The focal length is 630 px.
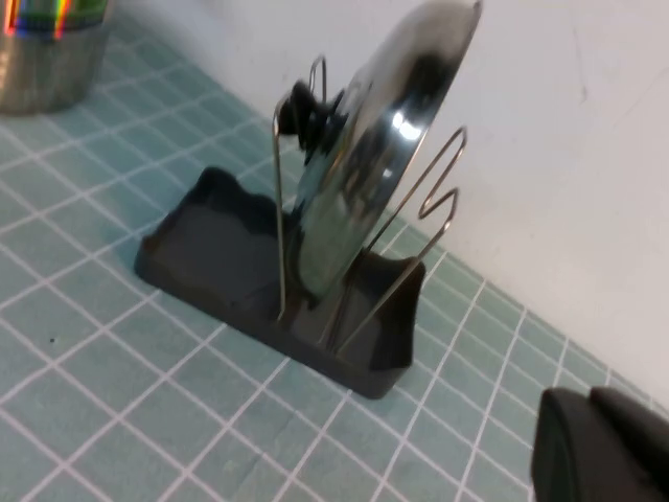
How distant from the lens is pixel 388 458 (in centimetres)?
41.7

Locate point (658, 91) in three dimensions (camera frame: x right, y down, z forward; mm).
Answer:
(263, -140, 517)

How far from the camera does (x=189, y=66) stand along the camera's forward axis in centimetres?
67.1

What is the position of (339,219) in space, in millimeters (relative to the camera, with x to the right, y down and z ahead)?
(4, -26, 357)

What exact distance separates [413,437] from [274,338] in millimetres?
118

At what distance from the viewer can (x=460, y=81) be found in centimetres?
58.3

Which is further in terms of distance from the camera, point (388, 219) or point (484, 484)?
point (388, 219)

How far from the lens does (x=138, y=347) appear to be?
39.3 centimetres

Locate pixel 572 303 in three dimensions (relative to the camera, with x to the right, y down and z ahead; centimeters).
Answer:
(23.1, 3.8, 61.5)

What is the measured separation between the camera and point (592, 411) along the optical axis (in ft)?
0.341

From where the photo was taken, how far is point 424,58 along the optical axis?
1.091 feet

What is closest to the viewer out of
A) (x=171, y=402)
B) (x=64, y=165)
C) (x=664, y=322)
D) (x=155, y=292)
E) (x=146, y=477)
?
(x=146, y=477)

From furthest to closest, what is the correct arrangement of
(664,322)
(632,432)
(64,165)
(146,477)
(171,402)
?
(664,322) > (64,165) > (171,402) > (146,477) > (632,432)

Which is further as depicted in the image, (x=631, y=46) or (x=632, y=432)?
(x=631, y=46)

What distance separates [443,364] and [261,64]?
1.223 ft

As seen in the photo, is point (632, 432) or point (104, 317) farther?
point (104, 317)

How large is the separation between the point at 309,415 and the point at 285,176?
0.872 ft

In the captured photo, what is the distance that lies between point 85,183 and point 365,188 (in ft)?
0.802

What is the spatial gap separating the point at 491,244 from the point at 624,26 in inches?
8.66

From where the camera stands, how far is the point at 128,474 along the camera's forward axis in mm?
335

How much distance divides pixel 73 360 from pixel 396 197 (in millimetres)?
377

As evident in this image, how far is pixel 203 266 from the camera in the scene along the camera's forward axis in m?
0.473

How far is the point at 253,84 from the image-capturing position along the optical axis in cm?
68.6
